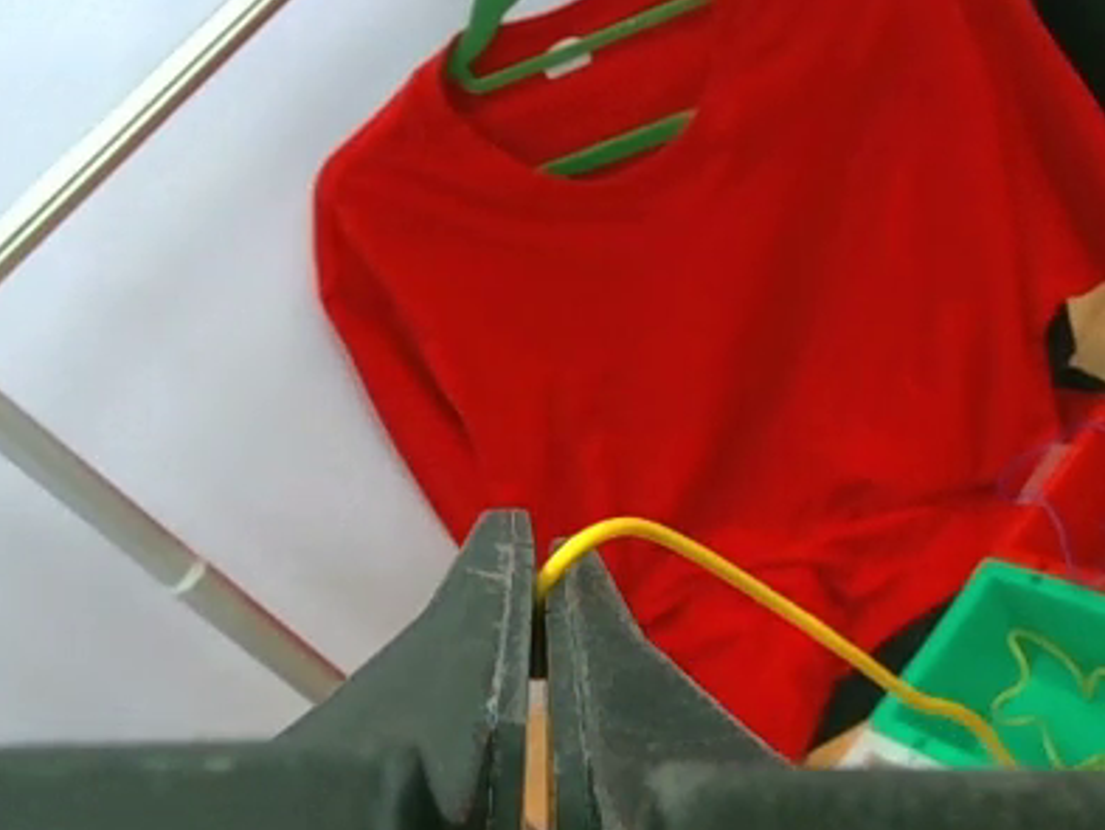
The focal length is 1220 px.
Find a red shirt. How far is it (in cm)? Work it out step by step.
Position in the image: (704, 339)
Opposite edges: (428, 498), (1074, 79)
Size in pixels = √((1074 − 428)² + (498 − 79)²) = 770 px
True size ≈ 47.0 cm
Distance from the camera = focal length × true size ÷ size in pixels = 1220 × 47.0 ÷ 770 = 74.5 cm
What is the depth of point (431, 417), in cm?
79.7
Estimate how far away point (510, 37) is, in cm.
67.5
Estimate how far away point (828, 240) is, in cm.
72.6
